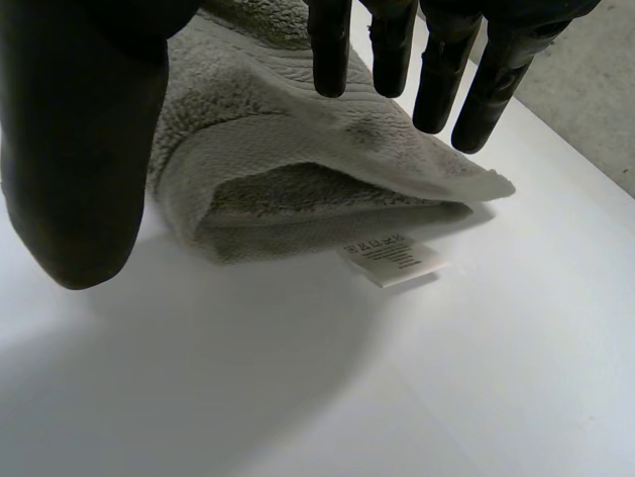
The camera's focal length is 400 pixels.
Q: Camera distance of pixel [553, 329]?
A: ~208 mm
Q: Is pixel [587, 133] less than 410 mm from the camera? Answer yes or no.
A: no
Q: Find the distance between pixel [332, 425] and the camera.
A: ~128 mm
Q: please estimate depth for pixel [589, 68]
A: ~514 mm
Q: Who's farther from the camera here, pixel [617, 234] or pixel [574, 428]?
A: pixel [617, 234]
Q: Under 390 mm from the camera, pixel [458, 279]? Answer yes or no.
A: yes
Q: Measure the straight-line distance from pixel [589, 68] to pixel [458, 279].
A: ~489 mm
